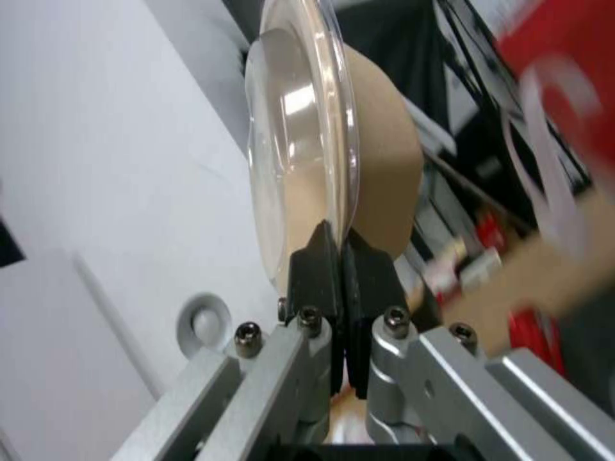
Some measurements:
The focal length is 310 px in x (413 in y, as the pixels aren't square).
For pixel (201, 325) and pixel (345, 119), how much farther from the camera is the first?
0.603 m more distance.
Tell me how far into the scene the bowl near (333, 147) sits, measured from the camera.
The depth is 0.127 m.
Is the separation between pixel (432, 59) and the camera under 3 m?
yes
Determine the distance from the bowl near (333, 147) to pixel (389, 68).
I'd say 1.181 m.
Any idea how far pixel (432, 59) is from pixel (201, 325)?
They're about 1.063 m apart.
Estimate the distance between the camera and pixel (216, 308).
Pixel (216, 308) sits about 0.739 m away.
